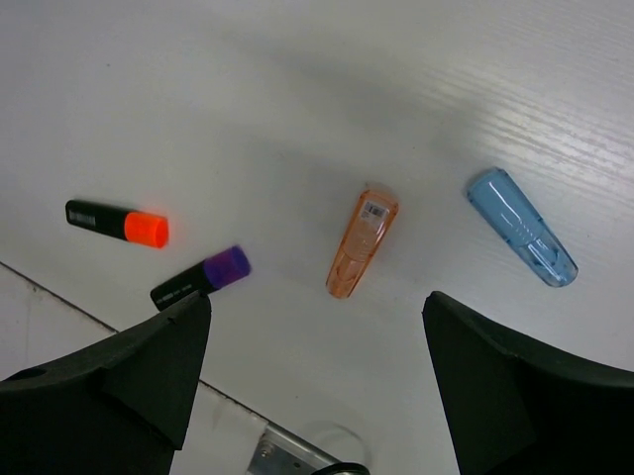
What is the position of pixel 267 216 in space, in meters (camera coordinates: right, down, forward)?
(-0.043, -0.020, 0.299)

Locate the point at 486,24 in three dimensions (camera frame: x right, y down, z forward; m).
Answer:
(0.093, -0.125, 0.220)

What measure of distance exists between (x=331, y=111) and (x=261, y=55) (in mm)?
63

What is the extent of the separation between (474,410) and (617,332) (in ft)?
0.671

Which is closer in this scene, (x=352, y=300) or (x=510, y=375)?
(x=510, y=375)

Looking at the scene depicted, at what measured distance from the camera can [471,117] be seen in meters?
0.236

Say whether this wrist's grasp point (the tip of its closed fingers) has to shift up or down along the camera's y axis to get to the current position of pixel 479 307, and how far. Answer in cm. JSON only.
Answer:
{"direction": "down", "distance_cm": 2.3}

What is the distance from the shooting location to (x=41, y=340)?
0.424 metres

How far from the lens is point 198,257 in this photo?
33.1 centimetres

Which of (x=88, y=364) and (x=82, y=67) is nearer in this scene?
(x=88, y=364)

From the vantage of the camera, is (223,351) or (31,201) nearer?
(223,351)

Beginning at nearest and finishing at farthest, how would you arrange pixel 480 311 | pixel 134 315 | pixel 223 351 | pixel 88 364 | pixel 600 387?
pixel 600 387, pixel 88 364, pixel 480 311, pixel 223 351, pixel 134 315

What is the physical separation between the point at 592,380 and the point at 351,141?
0.722ft

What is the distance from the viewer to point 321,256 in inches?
11.58

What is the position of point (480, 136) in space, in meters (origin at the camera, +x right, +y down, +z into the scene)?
(0.096, -0.065, 0.237)

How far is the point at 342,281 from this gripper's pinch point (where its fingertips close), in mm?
136

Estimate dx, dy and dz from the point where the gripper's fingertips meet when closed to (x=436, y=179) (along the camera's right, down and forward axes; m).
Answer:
(0.076, -0.062, 0.104)

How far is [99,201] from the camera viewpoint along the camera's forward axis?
1.144ft

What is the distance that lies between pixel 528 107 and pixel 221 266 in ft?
0.782

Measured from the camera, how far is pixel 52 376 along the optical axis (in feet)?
0.232

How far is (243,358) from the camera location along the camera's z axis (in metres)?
0.346

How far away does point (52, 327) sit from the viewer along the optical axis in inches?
16.19

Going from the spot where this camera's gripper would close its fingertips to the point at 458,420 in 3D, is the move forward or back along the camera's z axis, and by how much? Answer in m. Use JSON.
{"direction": "back", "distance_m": 0.036}

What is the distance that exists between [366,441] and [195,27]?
352mm

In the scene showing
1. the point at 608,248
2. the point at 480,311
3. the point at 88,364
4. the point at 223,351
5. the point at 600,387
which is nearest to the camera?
the point at 600,387

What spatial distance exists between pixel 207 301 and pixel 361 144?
0.524ft

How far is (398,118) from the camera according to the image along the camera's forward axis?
0.819 ft
